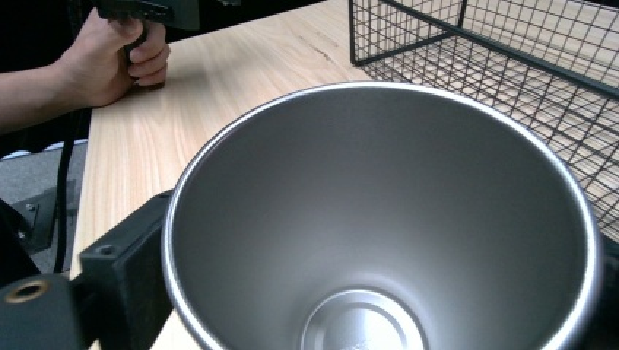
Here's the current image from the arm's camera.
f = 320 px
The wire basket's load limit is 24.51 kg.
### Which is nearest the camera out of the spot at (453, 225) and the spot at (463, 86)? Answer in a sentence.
It's the spot at (453, 225).

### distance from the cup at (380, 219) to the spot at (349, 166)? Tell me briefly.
approx 0.021 meters

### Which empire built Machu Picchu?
Machu Picchu was built by the Inca Empire.

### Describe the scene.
A shiny metal cup, seen from above, fills much of the view between dark gripper parts. Behind it are a light wooden table and a black wire basket. At the upper left, a person's hand grips a dark handle.

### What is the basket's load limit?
The basket's load limit is 24.51 kg.

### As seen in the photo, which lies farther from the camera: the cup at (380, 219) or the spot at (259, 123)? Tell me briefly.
the cup at (380, 219)

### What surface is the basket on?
It is on a light wooden tabletop with visible grain.

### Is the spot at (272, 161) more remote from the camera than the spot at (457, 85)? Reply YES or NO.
NO.

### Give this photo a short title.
Metal Cup Held Over a Table

